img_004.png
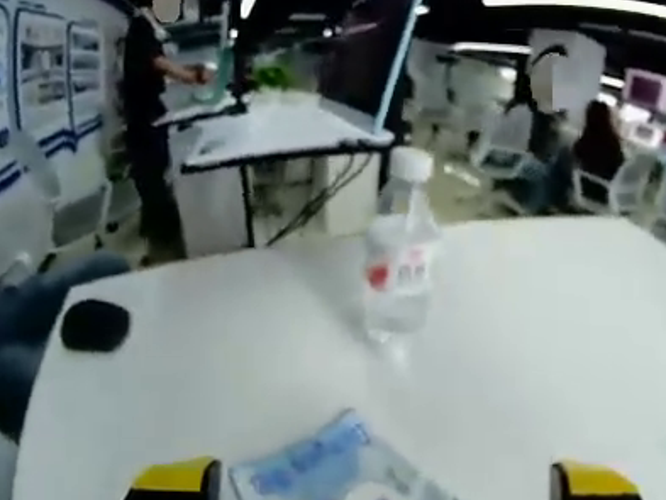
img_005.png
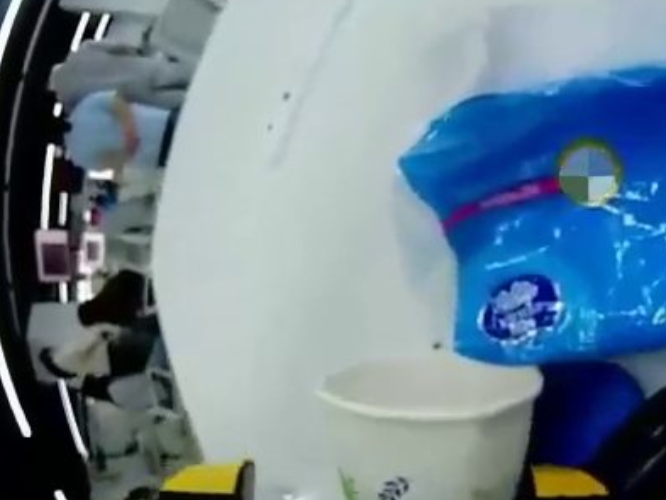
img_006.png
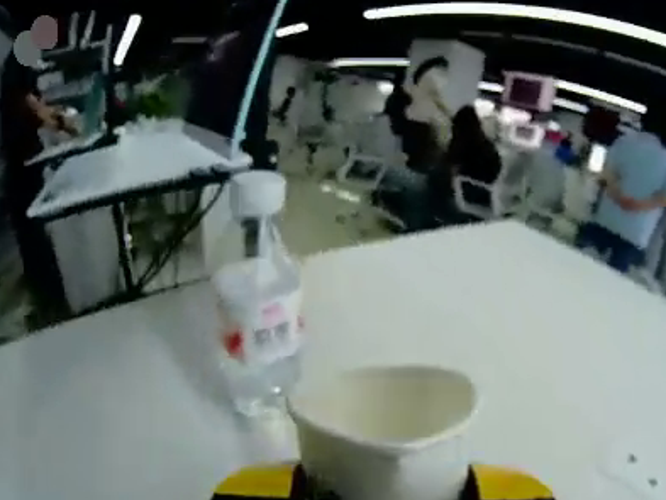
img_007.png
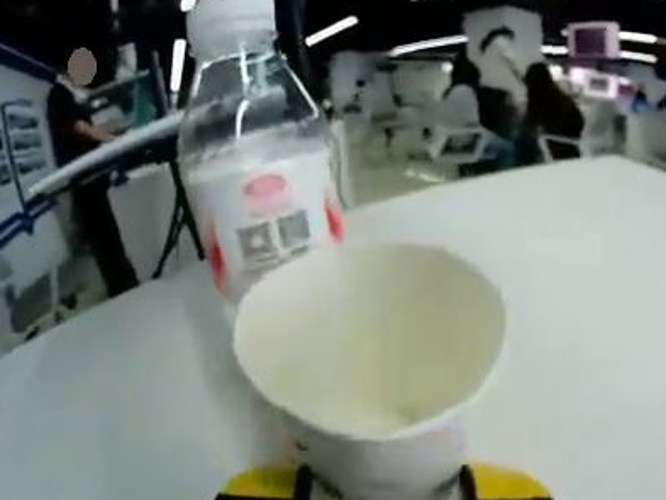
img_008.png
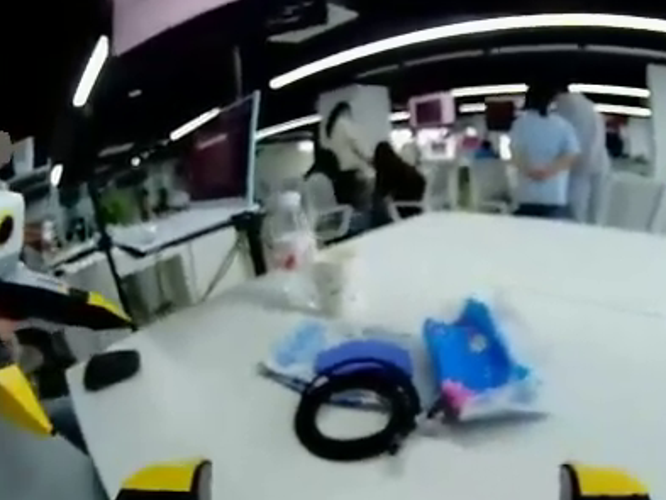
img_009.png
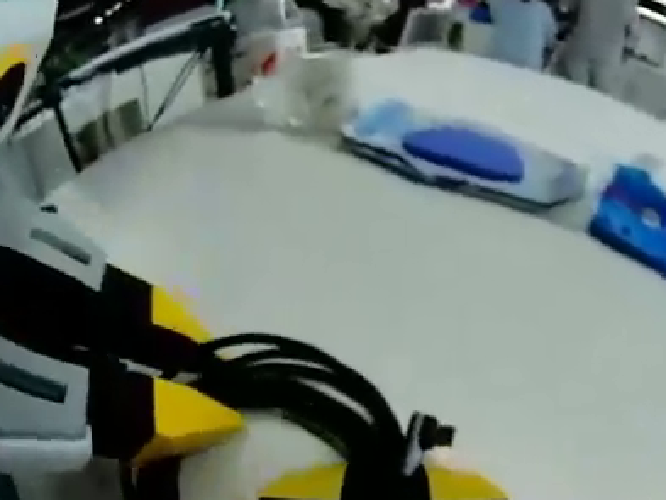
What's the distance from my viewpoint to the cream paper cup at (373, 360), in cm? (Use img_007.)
11.6 cm
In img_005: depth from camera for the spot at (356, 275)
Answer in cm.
20.8 cm
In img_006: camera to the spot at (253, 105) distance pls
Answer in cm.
38.2 cm
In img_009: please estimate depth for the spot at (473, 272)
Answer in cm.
18.8 cm
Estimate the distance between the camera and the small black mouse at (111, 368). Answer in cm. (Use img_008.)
40.6 cm
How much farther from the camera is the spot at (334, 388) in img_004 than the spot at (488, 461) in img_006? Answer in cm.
6.1 cm
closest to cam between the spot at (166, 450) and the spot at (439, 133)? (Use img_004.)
the spot at (166, 450)
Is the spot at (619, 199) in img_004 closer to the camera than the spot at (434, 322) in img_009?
no
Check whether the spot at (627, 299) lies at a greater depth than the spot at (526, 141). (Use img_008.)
no
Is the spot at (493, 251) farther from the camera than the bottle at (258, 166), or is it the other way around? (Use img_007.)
the spot at (493, 251)
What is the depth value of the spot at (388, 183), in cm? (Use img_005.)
19.2 cm
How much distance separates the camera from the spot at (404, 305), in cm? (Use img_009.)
17.3 cm
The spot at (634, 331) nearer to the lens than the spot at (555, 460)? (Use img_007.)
no
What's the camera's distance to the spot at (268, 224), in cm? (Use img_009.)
23.8 cm
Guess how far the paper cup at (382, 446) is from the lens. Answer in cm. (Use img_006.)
6.8 cm
